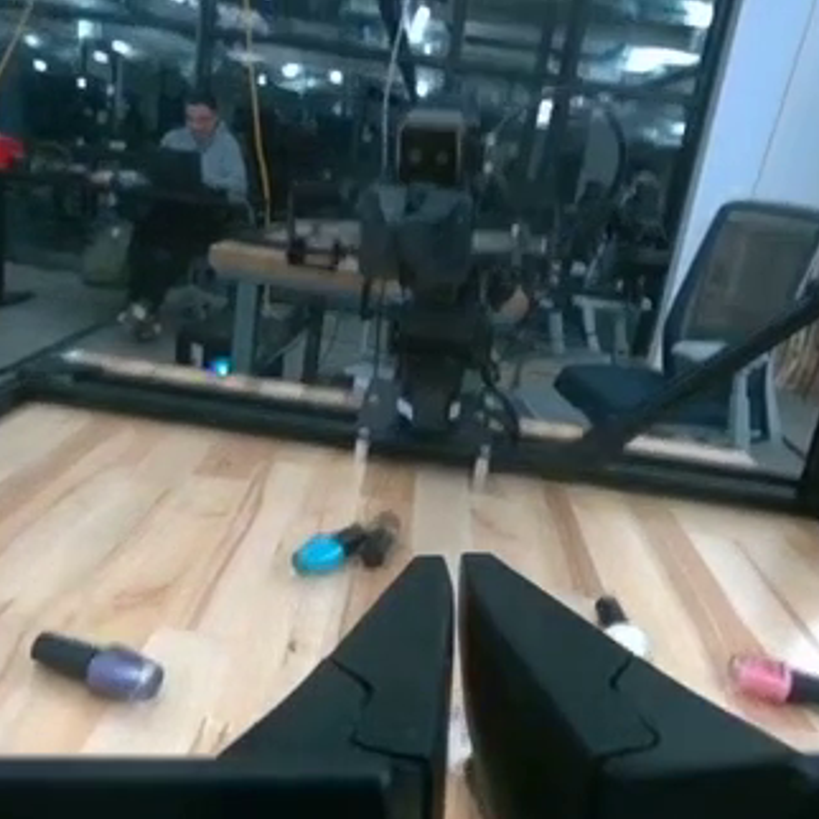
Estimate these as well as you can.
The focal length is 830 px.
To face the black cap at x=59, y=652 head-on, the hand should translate 16.3 centimeters left and 16.7 centimeters down.
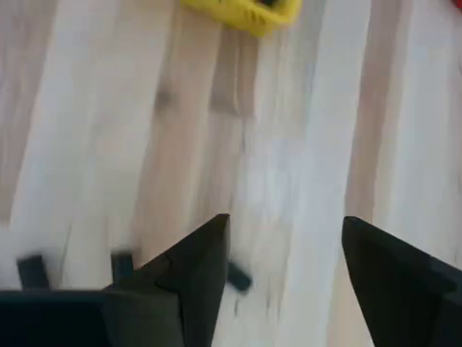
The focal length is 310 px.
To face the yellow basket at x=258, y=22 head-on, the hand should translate 1.0 centimeters left and 8.2 centimeters up.
